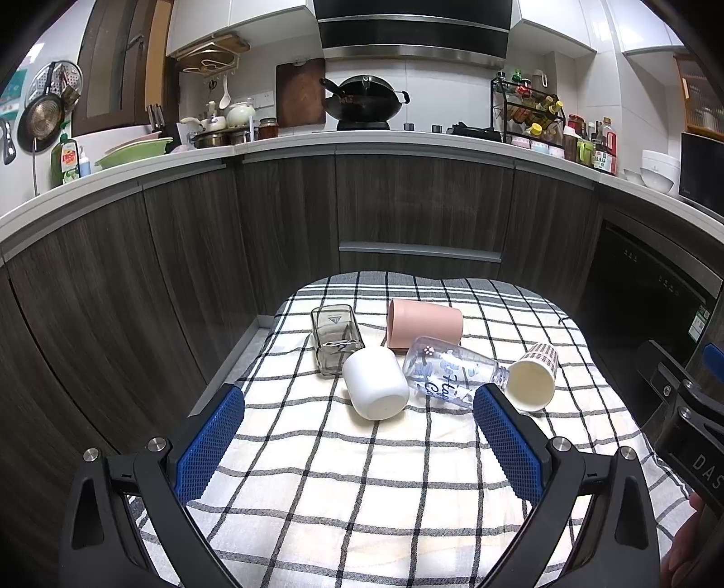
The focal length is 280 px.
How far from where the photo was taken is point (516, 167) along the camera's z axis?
0.72 meters

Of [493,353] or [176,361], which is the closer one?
[493,353]

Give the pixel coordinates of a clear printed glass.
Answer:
(447,372)

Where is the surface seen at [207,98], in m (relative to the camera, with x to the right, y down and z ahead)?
(-0.848, -1.164, 1.054)

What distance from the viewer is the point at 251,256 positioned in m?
1.04

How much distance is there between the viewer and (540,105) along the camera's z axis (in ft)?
2.65

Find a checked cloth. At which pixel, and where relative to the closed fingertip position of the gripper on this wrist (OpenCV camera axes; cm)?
(362, 474), offset (0.3, 13.3, 11.1)

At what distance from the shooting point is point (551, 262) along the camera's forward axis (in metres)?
0.86

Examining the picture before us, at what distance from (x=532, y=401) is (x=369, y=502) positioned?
0.763 ft

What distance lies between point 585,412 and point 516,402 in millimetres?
119

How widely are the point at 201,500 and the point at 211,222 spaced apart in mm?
821

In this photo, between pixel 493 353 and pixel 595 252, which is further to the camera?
pixel 595 252

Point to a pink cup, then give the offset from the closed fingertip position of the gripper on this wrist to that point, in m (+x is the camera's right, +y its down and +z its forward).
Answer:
[423,325], offset (0.089, -0.009, 0.246)

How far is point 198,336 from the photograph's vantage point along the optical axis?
776mm

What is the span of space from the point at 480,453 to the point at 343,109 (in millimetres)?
1127

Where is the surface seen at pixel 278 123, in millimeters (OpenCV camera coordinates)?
(-432, -974, 1202)

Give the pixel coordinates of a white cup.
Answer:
(375,384)

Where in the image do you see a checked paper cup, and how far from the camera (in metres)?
[534, 377], 0.281 metres

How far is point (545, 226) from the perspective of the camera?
80.0 centimetres

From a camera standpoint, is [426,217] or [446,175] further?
[426,217]

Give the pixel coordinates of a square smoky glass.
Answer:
(336, 339)

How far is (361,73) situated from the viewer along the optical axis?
1.04 meters

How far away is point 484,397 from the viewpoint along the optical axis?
9.7 centimetres
